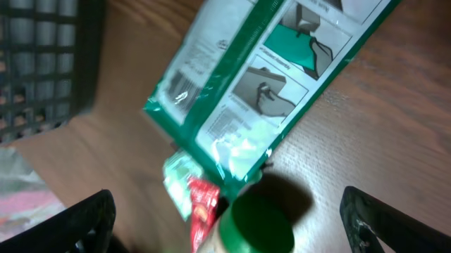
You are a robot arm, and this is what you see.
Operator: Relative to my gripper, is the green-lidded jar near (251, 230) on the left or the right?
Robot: right
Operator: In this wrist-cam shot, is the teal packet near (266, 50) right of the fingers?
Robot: Yes.
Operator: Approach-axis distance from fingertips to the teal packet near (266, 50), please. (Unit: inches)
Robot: 5
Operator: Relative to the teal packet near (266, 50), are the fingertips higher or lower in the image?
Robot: Lower.
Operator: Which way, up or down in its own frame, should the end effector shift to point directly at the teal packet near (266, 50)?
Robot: up
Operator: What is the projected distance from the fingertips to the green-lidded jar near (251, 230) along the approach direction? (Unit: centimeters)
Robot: 7
